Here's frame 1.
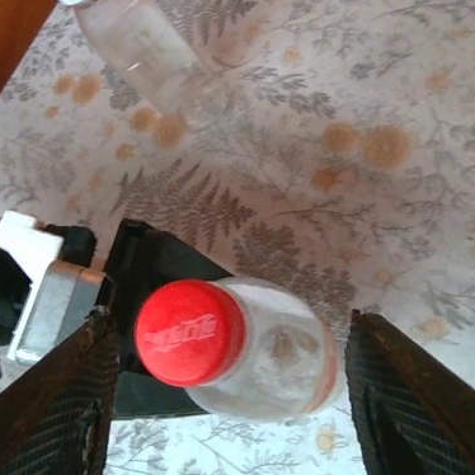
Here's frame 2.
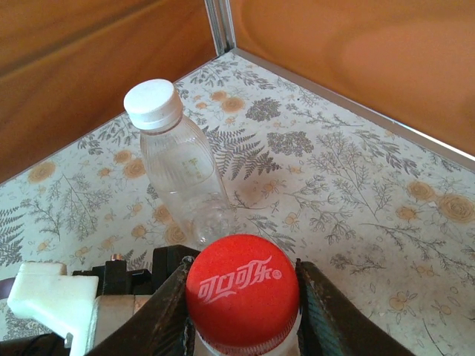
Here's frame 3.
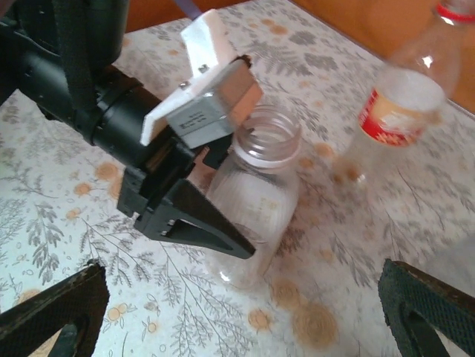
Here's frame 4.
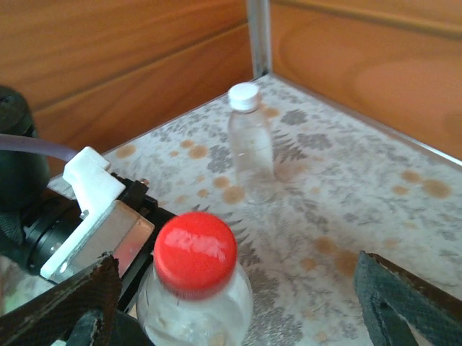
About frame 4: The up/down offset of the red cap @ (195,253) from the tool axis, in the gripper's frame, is 6 millimetres up.
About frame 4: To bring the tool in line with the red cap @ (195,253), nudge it left.
